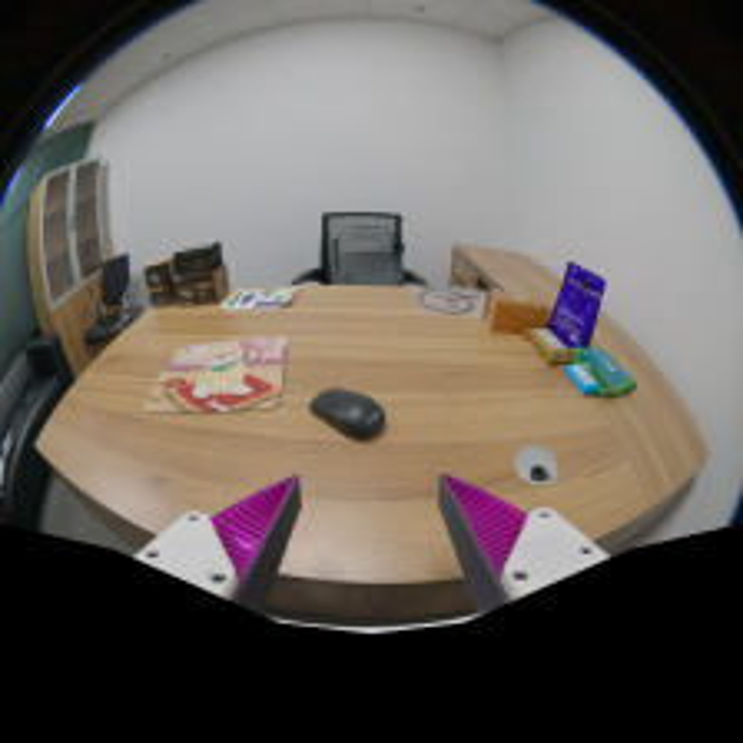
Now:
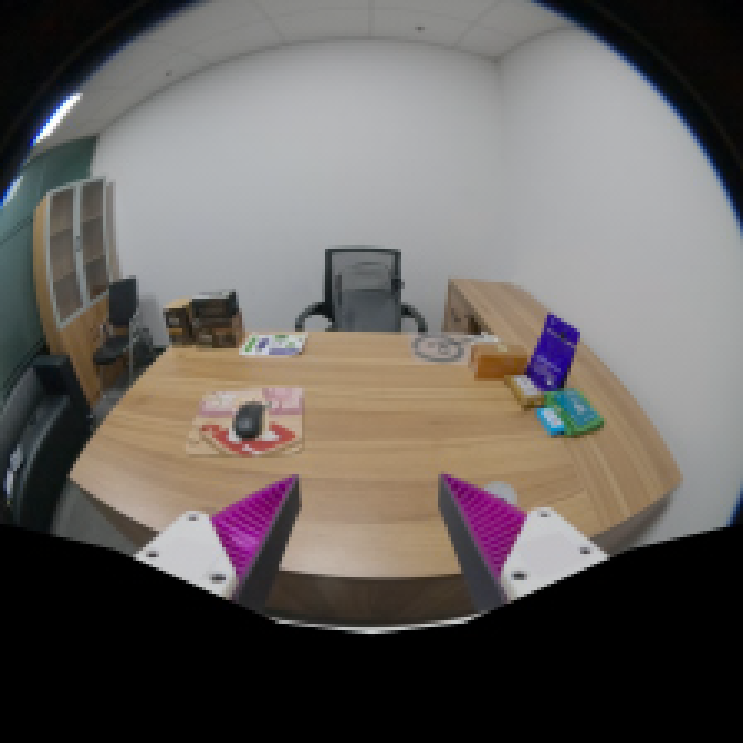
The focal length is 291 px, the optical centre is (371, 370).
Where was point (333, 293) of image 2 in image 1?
[330, 257]
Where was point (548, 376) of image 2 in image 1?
[573, 331]
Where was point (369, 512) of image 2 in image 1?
[365, 485]
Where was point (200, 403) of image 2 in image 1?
[170, 357]
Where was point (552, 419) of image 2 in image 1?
[583, 376]
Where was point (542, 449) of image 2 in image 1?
[576, 410]
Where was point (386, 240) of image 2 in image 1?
[386, 206]
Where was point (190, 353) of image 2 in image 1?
[170, 312]
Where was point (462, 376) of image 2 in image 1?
[476, 329]
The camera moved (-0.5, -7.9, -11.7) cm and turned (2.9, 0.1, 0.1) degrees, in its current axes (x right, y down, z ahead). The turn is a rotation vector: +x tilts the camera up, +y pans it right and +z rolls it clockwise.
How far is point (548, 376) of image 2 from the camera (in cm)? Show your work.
In image 1: (573, 331)
Lens distortion: too large to triangulate
Depth by eye ≈ 67.9 cm
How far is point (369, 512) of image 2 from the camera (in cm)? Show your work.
In image 1: (365, 485)
Lens distortion: too large to triangulate
Depth by eye ≈ 42.6 cm
